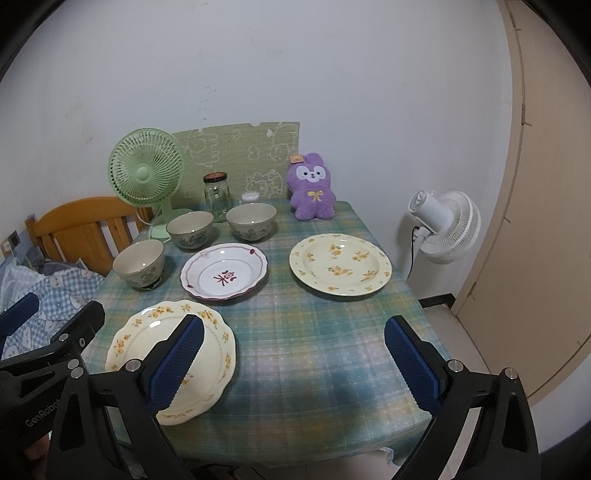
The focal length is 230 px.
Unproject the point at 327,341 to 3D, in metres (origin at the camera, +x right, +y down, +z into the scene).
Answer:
(0.053, 0.135, 0.329)

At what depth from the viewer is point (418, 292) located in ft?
3.90

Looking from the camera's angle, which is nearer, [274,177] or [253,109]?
[253,109]

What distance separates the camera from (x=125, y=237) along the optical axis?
753 millimetres

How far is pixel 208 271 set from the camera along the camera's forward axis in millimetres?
457

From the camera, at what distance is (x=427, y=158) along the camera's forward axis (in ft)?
2.40

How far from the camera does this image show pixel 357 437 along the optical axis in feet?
0.66

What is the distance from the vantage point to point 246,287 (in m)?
0.38

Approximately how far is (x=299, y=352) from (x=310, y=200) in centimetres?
44.3

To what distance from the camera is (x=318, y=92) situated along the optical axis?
23.11 inches

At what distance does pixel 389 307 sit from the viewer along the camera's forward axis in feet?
1.25

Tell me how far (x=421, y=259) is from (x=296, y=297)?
90.4 centimetres

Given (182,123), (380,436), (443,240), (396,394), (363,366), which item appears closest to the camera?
(380,436)

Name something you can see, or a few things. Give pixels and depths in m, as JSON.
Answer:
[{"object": "table", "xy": [317, 343], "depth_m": 0.327}]

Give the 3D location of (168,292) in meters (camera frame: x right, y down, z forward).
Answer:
(-0.255, 0.080, 0.410)

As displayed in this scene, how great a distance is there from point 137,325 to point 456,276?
1.53 meters

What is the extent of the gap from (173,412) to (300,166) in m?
0.67

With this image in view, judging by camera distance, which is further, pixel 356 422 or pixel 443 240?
pixel 443 240
